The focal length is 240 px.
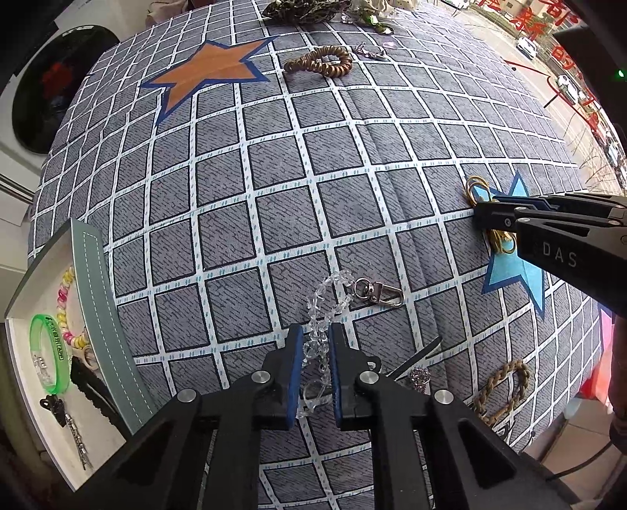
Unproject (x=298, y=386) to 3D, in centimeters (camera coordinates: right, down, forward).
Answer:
(-0.6, 4.2, 7.9)

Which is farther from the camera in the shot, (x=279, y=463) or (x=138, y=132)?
(x=138, y=132)

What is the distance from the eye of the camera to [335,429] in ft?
0.407

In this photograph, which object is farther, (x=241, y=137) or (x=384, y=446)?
(x=241, y=137)

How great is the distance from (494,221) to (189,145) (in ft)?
0.752

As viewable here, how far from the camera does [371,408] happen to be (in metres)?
0.065

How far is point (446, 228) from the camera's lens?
5.79 inches

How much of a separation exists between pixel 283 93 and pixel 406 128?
0.104 meters

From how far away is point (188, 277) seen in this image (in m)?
0.134

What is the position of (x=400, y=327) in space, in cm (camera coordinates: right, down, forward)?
(5.0, 3.5, 13.6)

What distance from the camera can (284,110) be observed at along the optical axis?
157mm

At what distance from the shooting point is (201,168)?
14.6cm

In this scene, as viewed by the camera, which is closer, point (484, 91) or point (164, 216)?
point (164, 216)

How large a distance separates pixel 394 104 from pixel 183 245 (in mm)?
197

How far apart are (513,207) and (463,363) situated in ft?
0.362

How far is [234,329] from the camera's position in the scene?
132 millimetres

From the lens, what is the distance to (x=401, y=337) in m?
0.135
